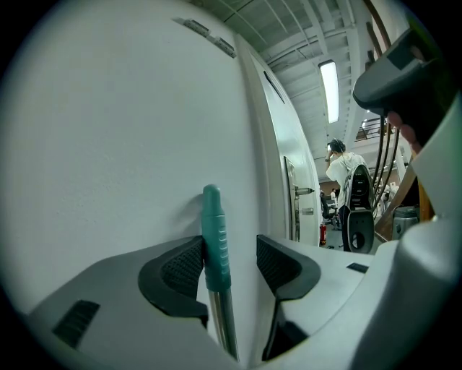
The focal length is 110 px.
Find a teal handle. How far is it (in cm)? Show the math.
Position in the image: (214, 220)
Opposite edges: (204, 239), (226, 237)
Size in the image = √((226 - 204)² + (239 - 237)²) = 22 px
True size ≈ 1.9 cm
Depth = focal length × true size / size in the image = 110 × 1.9 / 22 = 9.5 cm
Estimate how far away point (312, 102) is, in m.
1.45
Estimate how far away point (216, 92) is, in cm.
14.8
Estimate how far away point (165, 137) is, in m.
0.09
